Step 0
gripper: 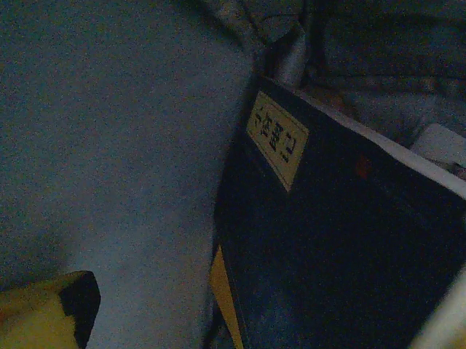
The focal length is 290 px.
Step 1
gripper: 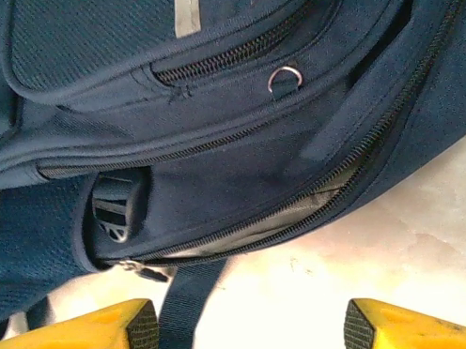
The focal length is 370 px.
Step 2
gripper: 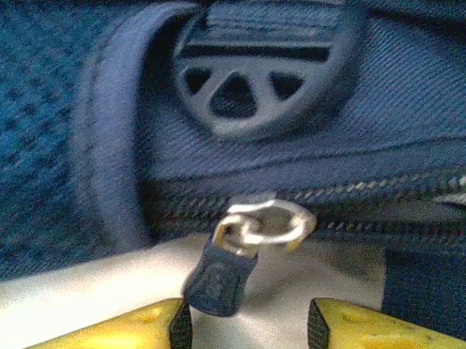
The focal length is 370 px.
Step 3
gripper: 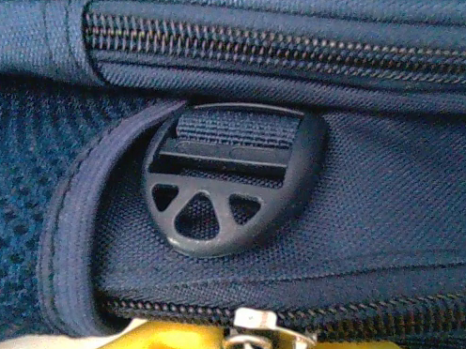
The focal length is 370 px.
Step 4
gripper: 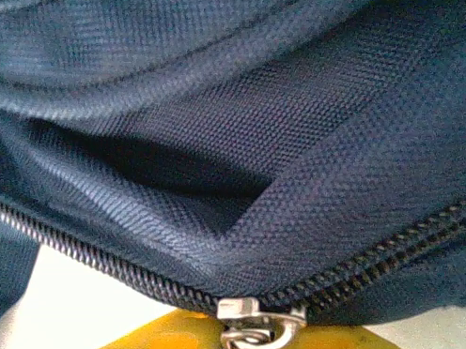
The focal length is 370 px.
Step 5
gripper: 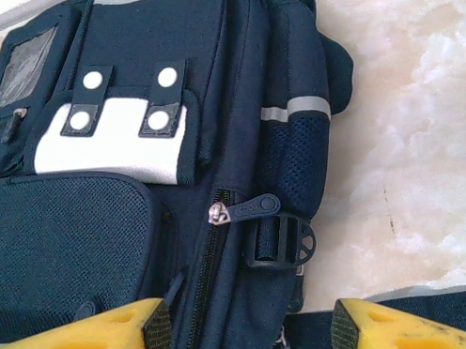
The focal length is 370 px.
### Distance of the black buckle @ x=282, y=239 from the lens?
Around 202 mm.

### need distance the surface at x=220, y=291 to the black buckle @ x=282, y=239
Close to 43 mm.

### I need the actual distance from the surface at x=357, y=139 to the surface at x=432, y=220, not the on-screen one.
Roughly 80 mm.

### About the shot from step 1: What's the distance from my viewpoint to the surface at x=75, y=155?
Close to 180 mm.

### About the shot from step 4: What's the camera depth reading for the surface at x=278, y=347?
Roughly 67 mm.

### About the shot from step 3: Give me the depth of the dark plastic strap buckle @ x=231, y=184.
Approximately 72 mm.

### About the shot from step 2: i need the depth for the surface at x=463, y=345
About 64 mm from the camera.

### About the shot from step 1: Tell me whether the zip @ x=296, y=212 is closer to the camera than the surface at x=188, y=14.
no

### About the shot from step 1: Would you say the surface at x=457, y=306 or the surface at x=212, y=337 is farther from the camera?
The surface at x=212, y=337 is deeper.

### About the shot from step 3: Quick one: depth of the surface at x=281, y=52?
Roughly 71 mm.

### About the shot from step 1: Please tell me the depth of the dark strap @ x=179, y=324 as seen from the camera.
Estimated at 223 mm.

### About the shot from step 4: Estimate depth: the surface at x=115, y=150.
Depth: 90 mm.

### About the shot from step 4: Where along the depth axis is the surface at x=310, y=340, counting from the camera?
70 mm from the camera.

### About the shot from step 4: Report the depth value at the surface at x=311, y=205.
Roughly 69 mm from the viewpoint.

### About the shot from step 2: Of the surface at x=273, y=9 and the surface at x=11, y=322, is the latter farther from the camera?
yes

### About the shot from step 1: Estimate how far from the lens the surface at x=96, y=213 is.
Depth: 200 mm.

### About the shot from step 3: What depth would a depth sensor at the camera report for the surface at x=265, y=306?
Estimated at 63 mm.

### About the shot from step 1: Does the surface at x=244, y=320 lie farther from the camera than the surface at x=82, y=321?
yes

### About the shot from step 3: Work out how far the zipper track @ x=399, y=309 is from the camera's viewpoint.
The zipper track @ x=399, y=309 sits about 60 mm away.

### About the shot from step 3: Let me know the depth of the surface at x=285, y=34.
The depth is 70 mm.

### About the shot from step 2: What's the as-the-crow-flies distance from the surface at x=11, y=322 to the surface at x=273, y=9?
Roughly 99 mm.

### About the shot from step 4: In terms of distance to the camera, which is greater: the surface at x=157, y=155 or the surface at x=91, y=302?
I think the surface at x=91, y=302.

